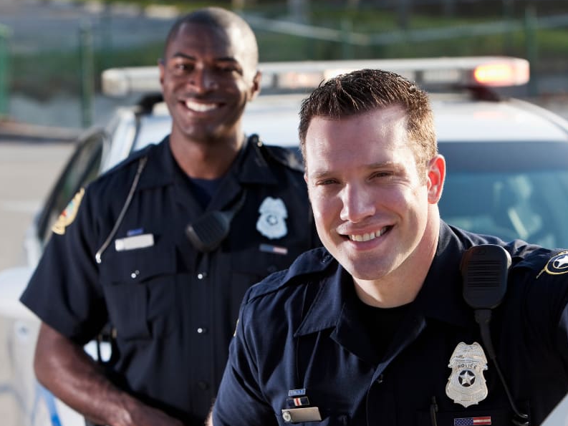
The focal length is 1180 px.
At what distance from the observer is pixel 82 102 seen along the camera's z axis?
728 inches

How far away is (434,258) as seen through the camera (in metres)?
2.20

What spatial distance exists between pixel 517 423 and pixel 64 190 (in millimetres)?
3256

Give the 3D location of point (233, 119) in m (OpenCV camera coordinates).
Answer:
(-0.14, -0.27, 3.41)

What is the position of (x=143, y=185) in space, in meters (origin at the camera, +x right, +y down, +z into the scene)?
(-0.39, -0.08, 3.29)

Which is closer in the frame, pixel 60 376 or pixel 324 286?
pixel 324 286

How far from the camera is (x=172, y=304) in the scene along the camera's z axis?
315cm

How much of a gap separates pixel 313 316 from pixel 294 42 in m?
18.2

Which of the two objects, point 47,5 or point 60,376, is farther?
point 47,5

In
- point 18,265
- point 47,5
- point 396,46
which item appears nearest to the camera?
point 18,265

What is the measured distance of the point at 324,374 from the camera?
86.6 inches

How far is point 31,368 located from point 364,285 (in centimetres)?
211

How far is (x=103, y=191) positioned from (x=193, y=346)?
0.51 meters

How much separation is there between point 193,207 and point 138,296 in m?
0.29

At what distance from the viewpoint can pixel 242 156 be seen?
11.0 ft

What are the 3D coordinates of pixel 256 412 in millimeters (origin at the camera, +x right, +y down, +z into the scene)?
(-53, 388, 2302)

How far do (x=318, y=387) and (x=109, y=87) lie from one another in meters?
2.30

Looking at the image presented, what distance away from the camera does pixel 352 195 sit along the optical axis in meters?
2.05

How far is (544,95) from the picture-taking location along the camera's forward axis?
20115 millimetres

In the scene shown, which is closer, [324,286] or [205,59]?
[324,286]

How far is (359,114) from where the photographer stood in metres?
2.04

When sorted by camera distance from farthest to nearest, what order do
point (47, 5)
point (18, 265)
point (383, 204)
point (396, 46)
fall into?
point (47, 5), point (396, 46), point (18, 265), point (383, 204)

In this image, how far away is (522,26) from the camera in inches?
833
